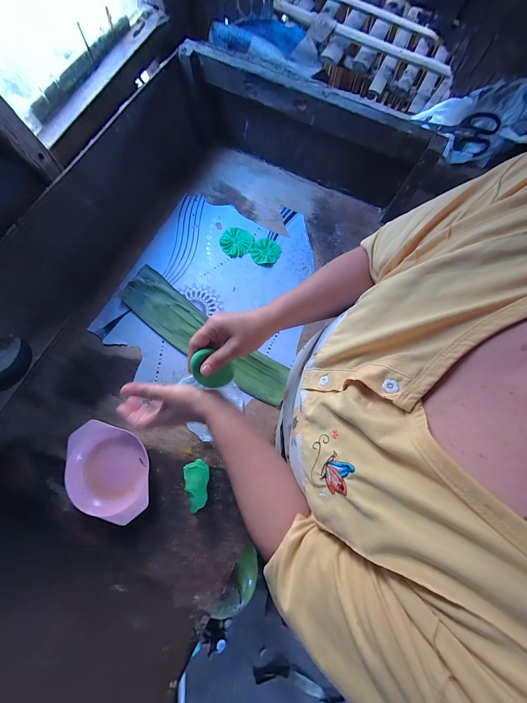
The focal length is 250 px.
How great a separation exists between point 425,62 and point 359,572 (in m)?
0.932

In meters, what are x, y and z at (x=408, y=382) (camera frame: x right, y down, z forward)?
(0.119, 0.025, 0.209)

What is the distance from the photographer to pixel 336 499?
0.212 metres

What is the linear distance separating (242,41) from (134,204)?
0.469 m

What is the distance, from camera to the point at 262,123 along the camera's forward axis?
0.564 m

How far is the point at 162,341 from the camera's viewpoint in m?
0.549

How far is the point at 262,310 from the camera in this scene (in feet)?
1.091

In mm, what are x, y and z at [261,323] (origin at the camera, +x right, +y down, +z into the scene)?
(-3, -36, 323)

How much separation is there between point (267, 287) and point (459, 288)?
42.5cm

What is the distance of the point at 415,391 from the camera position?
203 millimetres

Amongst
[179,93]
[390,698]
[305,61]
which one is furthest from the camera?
[305,61]

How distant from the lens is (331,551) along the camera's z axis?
21.4 cm

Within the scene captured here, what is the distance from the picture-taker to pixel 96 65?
50.6cm

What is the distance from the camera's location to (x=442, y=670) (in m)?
0.125

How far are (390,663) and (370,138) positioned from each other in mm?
684

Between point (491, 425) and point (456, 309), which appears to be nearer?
point (491, 425)

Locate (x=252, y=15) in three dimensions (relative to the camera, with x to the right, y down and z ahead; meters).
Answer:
(-0.023, -0.730, 0.554)

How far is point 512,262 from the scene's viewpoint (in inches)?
7.04

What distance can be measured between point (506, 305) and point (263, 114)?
62.4 cm

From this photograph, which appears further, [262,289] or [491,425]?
[262,289]

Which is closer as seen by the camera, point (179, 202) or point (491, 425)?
point (491, 425)

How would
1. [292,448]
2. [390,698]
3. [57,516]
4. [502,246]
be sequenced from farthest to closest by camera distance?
[57,516] > [292,448] > [502,246] > [390,698]

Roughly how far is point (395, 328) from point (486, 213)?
10.6cm
